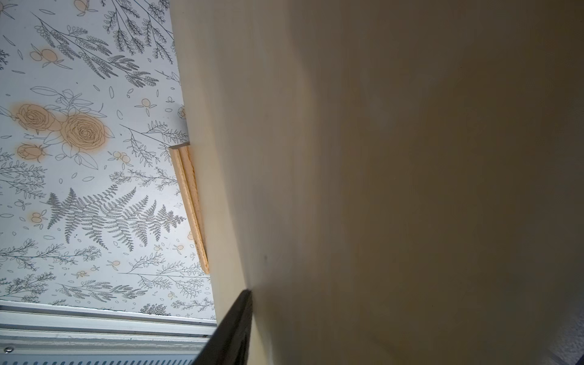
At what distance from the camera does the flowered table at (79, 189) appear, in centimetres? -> 27.1
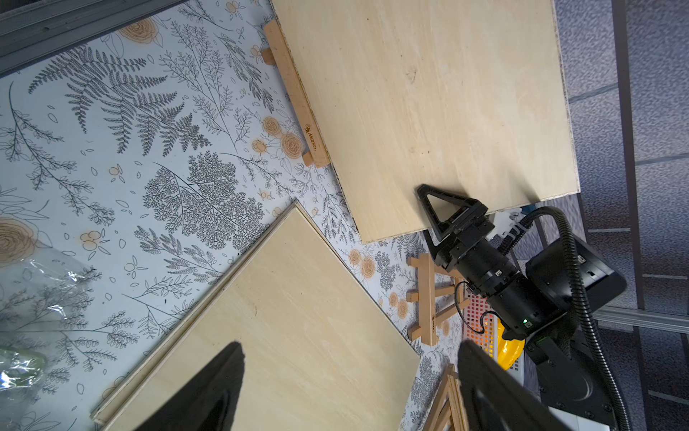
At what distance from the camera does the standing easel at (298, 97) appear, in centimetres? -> 35.4
